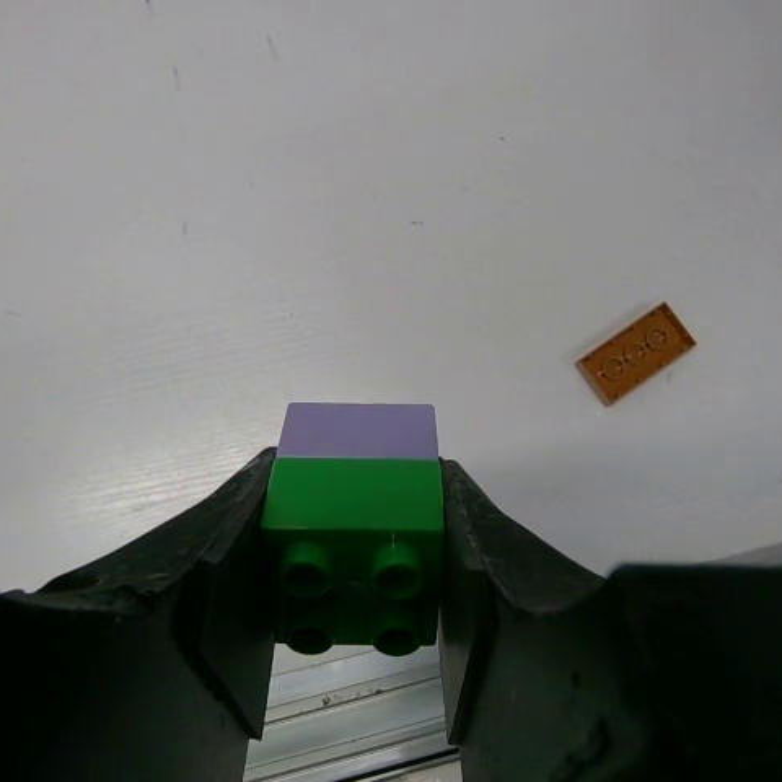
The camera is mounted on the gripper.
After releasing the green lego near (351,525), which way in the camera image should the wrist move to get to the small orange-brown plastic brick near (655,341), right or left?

Right

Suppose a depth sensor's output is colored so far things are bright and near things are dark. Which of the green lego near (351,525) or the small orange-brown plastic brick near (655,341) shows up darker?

The green lego

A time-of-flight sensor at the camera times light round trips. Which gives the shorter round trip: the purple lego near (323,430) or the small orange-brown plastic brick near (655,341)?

The purple lego

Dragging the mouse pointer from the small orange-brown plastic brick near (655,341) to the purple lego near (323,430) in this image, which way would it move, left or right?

Left

